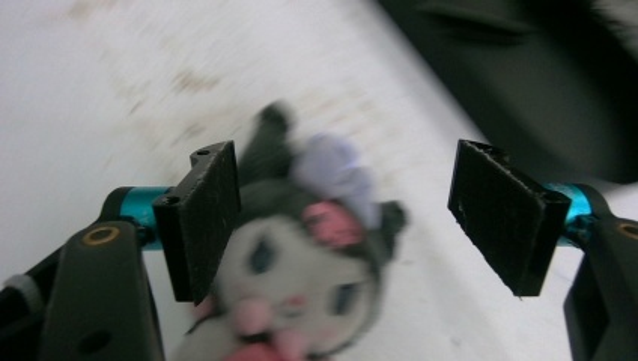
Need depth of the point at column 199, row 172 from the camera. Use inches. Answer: 3.4 in
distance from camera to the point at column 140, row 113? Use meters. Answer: 0.163 m
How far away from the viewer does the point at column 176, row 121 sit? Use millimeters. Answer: 166 mm
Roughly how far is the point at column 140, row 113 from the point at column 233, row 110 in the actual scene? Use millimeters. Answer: 46 mm
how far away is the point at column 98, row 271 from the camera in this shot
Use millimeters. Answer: 59 mm
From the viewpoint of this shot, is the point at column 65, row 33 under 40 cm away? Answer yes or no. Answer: yes
